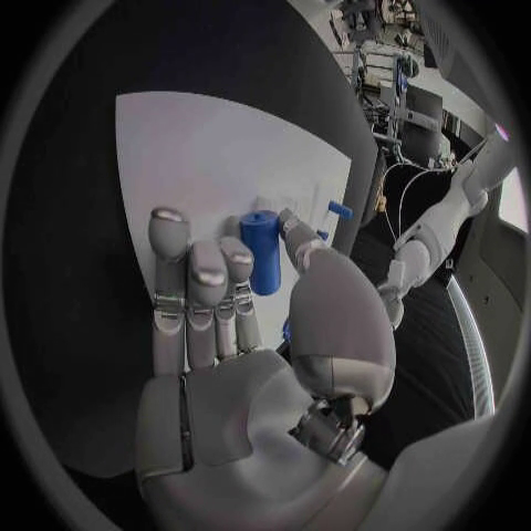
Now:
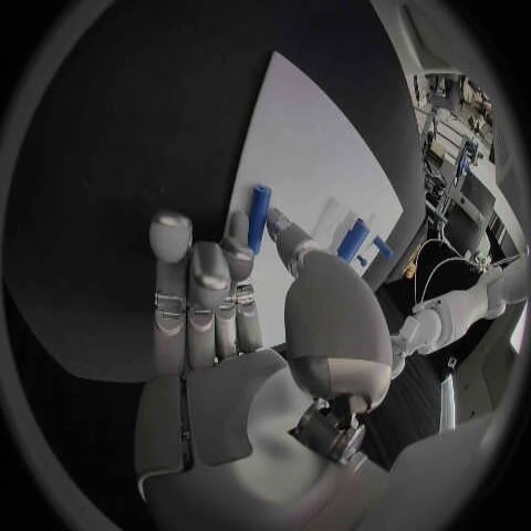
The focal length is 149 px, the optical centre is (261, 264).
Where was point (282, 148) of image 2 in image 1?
[165, 195]
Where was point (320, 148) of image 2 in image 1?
[213, 161]
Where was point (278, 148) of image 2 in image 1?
[160, 199]
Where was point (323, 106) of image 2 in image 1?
[196, 112]
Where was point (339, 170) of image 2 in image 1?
[250, 168]
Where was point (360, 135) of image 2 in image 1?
[263, 112]
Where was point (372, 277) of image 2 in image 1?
[343, 238]
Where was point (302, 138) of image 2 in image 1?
[184, 167]
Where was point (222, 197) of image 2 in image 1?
[132, 281]
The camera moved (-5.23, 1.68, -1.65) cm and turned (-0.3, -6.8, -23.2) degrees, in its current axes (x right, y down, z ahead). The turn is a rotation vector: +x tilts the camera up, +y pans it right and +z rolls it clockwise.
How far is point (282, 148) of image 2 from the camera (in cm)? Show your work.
Match in image 1: (165, 195)
Lens distortion: too large to triangulate
Depth by eye: about 10.7 cm
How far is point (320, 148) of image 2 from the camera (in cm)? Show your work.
Match in image 1: (213, 161)
Lens distortion: too large to triangulate
Depth by eye: about 11.7 cm
